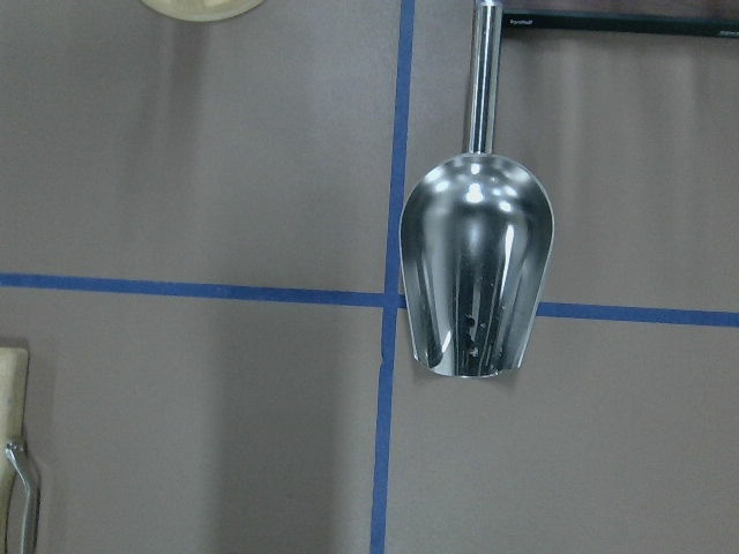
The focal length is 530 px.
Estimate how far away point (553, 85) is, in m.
0.383
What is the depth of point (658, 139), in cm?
37.6
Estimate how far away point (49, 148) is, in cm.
40.0
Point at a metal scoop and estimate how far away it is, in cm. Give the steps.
Pixel: (478, 219)
Edges: (416, 188), (542, 188)
Apparent span = 542 - 416 = 126 px
Real span ~ 7.9 cm
Distance = focal length * real span / apparent span = 530 * 7.9 / 126 = 33.2 cm
